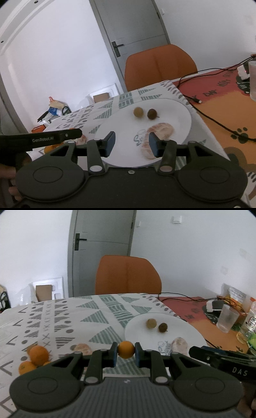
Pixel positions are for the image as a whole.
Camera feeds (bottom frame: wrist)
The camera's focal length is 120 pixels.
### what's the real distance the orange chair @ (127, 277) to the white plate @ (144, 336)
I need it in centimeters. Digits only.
57.8

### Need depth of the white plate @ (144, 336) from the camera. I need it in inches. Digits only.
11.1

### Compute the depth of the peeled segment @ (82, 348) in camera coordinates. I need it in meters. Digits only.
0.219

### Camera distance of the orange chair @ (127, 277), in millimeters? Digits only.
768

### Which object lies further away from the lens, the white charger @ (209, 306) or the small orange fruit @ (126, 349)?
white charger

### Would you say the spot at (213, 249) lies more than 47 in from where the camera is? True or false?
false

